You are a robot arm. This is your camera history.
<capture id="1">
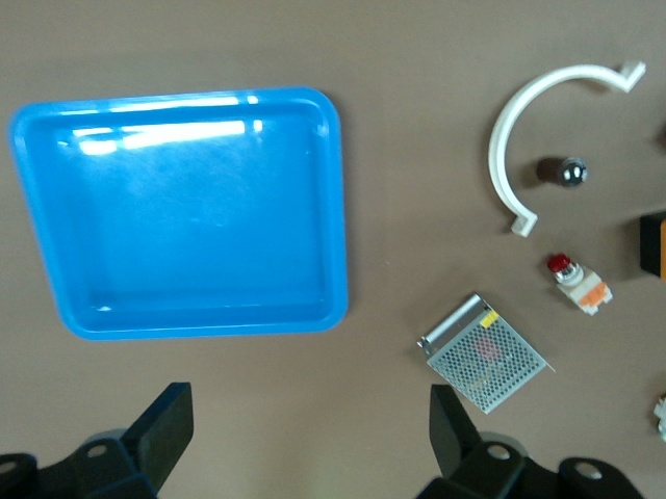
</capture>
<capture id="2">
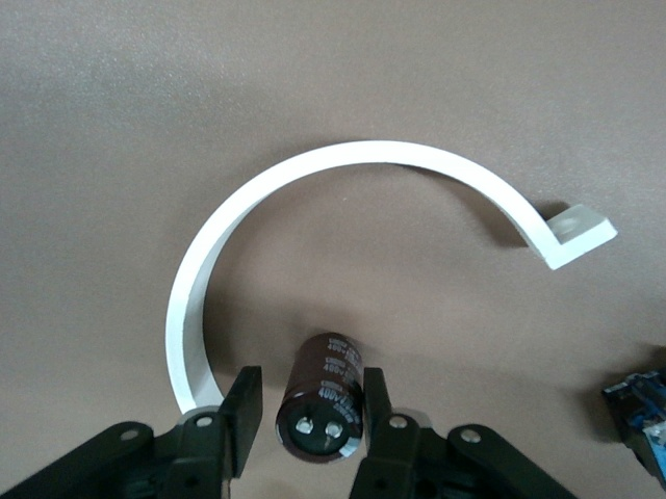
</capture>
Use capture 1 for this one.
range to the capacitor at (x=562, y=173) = 40.1 centimeters
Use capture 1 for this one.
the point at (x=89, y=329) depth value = 47.0 centimeters
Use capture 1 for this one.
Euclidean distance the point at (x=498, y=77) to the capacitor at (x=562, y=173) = 11.9 centimeters
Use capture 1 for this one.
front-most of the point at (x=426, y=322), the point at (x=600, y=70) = the point at (x=600, y=70)
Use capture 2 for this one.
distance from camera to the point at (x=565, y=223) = 15.3 centimeters
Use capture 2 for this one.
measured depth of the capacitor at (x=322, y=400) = 13.3 centimeters
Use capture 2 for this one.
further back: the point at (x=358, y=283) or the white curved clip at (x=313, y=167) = the point at (x=358, y=283)
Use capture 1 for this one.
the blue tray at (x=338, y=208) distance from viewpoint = 42.7 centimeters
